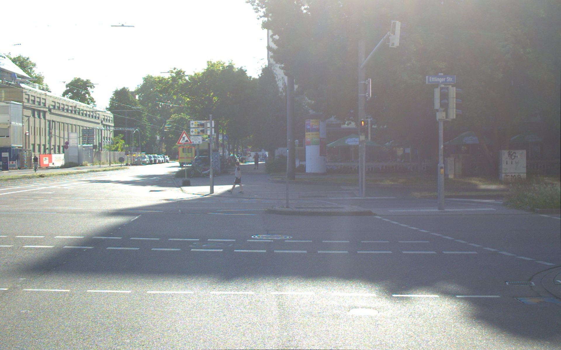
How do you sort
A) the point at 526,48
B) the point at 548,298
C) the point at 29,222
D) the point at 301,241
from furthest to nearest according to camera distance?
the point at 526,48, the point at 29,222, the point at 301,241, the point at 548,298

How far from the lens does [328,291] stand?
11.8m

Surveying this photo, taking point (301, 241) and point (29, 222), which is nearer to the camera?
point (301, 241)

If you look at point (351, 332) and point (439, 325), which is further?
point (439, 325)

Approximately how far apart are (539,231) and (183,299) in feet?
36.2

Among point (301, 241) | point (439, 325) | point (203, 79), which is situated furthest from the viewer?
point (203, 79)

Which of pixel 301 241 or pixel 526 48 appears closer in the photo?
pixel 301 241

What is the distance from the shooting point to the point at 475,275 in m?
13.7

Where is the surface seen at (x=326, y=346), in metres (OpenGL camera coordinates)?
(0.40, -1.46, -8.40)

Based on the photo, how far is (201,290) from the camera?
11788mm

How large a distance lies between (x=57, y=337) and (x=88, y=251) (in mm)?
7359

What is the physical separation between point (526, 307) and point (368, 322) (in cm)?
208

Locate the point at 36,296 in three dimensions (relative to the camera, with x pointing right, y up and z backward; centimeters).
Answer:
(-266, -136, -1099)

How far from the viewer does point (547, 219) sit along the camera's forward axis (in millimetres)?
22979

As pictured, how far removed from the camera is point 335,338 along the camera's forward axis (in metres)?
8.89

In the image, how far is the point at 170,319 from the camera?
31.4 feet

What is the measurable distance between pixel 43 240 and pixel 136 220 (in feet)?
16.6

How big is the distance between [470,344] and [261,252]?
7995 millimetres

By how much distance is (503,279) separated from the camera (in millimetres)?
13207

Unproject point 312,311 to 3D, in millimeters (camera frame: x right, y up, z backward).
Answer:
(346, -1424, -10215)

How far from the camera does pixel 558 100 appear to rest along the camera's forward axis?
4331 centimetres

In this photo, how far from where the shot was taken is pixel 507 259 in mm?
15518

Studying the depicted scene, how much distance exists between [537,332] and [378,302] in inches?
87.7
